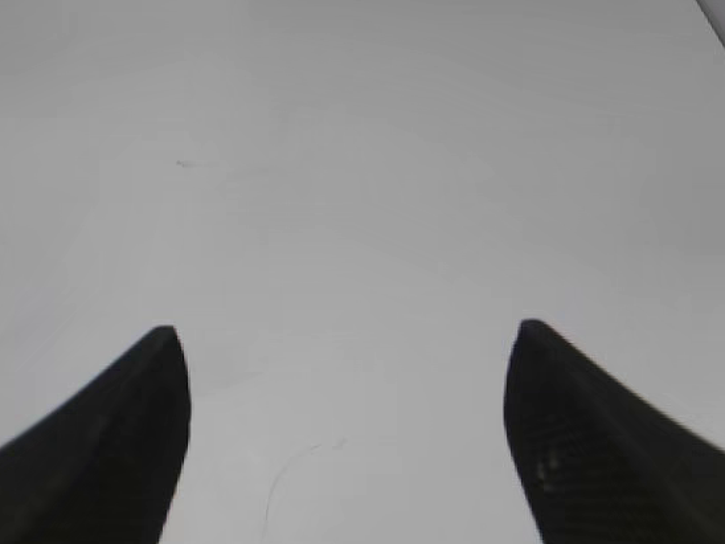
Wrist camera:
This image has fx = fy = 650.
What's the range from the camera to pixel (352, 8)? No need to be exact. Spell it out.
nineteen inches
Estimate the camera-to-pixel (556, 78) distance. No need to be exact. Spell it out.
seventeen inches
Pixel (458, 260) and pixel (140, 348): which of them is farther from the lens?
pixel (458, 260)
